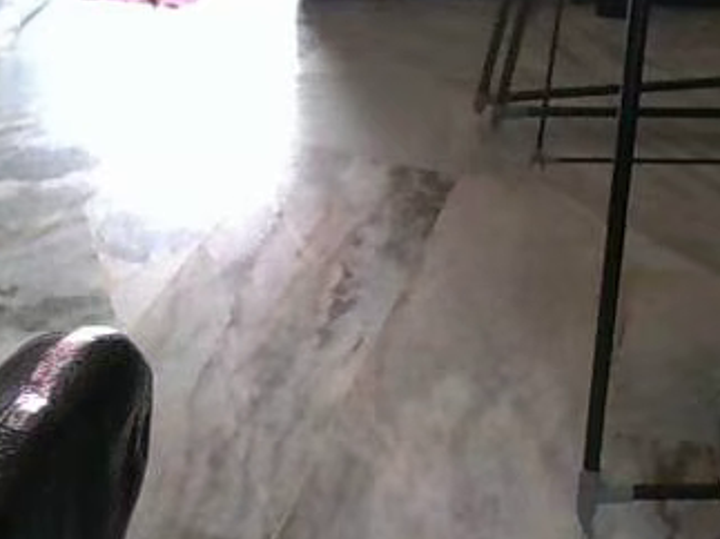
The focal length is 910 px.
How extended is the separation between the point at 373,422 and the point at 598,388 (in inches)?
10.74

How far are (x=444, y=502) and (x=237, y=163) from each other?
0.677m

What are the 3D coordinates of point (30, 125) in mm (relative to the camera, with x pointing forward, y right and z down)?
(1488, -524, -228)

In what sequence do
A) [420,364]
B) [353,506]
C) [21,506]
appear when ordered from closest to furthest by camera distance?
[21,506], [353,506], [420,364]

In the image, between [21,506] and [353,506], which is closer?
[21,506]

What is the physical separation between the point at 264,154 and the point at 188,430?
547 mm

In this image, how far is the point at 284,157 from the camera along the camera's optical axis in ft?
4.666

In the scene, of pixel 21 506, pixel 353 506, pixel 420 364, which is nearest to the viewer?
pixel 21 506

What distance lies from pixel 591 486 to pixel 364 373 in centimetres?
30.7

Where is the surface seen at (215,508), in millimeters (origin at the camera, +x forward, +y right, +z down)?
(938, -149, 250)

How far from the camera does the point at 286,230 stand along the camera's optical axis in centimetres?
128.7

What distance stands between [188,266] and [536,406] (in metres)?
0.498

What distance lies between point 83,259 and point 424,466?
1.841ft

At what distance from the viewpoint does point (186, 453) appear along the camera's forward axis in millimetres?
993

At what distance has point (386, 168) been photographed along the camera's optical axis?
140.3 centimetres

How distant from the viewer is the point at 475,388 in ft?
3.489

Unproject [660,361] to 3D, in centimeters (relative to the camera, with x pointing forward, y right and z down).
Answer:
(110.0, 37.0, 11.4)

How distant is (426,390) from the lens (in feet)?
3.479

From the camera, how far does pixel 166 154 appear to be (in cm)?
142.5

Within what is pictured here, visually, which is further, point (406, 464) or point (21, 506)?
point (406, 464)

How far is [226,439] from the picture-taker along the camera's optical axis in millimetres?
1007

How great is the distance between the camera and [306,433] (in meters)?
1.014
